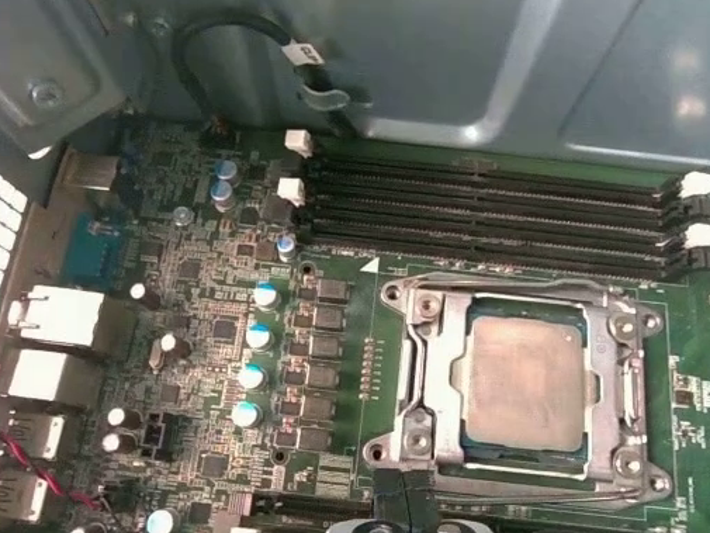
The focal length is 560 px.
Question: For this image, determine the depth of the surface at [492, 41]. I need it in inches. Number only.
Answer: 6.9

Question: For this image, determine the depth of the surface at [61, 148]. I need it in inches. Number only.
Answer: 7.4

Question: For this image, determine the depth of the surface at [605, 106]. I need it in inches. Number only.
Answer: 7.5

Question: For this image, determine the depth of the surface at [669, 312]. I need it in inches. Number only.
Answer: 7.9

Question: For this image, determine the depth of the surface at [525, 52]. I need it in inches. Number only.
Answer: 6.8

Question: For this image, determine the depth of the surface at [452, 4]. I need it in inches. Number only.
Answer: 6.4

